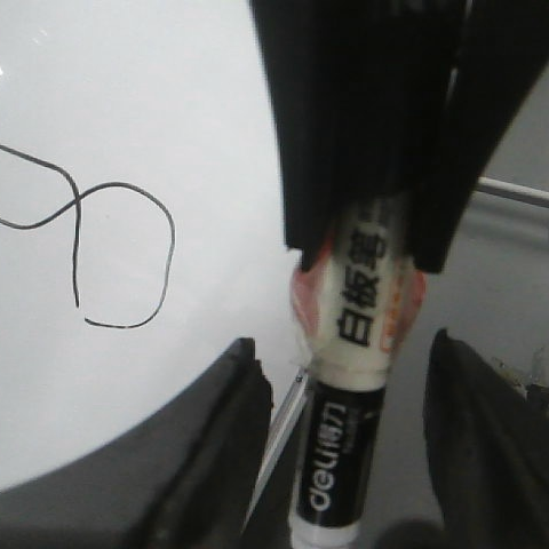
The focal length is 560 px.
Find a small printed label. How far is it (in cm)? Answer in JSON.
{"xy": [342, 416], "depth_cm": 10.6}
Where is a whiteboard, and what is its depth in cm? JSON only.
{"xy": [141, 94], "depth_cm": 35.2}
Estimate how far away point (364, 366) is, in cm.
10.5
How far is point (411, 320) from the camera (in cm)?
11.1
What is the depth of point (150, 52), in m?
0.356
